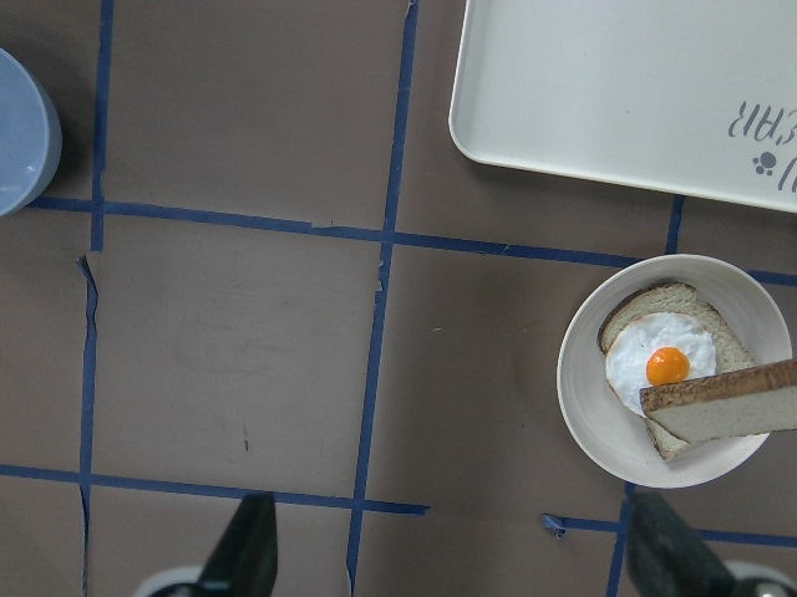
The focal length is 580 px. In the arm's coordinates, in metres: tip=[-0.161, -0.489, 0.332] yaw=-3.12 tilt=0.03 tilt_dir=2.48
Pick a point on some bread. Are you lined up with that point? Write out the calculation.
Bread: pixel (751, 401)
Going straight down, the gripper lands at: (409, 319)
Error right in the image ≈ 0.212 m
Error up in the image ≈ -0.034 m
Image right, in the arm's axes = (cos(yaw), sin(yaw)) = (cos(-3.12), sin(-3.12)) = (-1.000, -0.022)
Image up, in the arm's axes = (-sin(yaw), cos(yaw)) = (0.022, -1.000)
Move = error right × image right + error up × image up = 0.212 × (-1.000, -0.022) + (-0.034) × (0.022, -1.000) = (-0.213, 0.029) m
Goal = tip + move = (-0.161, -0.489) + (-0.213, 0.029) = (-0.374, -0.460) m
Distance to move = √((-0.213)² + 0.029²) = 0.215 m
Lined up (within 0.02 m)? 0.215 ≥ 0.02, so no
